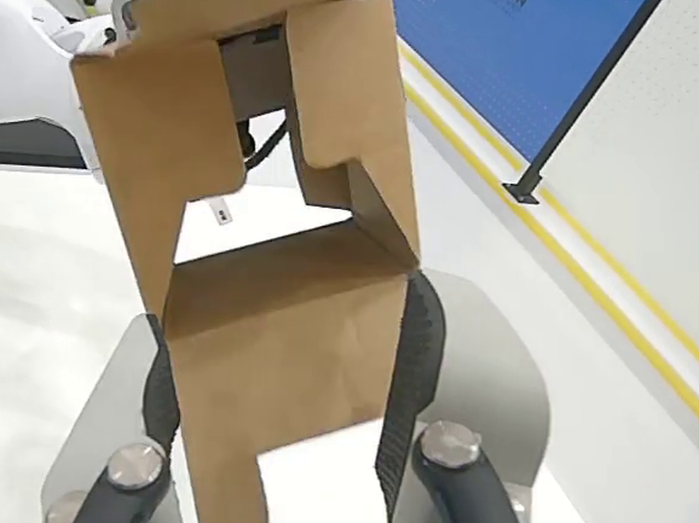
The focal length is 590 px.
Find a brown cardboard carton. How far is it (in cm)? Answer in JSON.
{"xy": [279, 337], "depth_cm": 16.8}
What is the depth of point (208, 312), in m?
0.173
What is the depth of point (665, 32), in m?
1.698
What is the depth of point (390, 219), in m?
0.172
